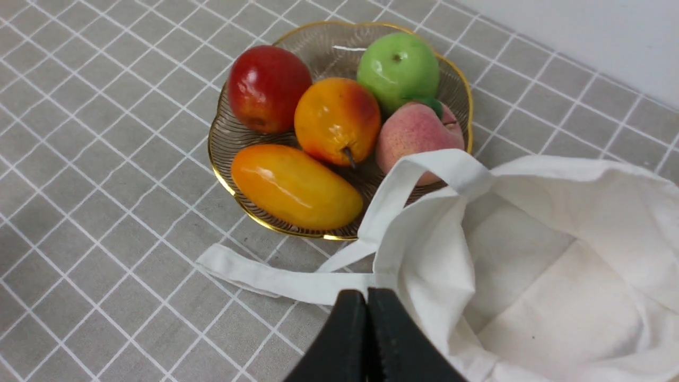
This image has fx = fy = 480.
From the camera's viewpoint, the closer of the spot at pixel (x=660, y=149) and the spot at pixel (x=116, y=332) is the spot at pixel (x=116, y=332).
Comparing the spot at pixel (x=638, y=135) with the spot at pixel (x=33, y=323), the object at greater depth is the spot at pixel (x=638, y=135).
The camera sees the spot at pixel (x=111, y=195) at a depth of 18.7 inches.
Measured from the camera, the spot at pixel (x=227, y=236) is 17.7 inches away.
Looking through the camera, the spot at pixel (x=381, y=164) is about 16.9 inches away.
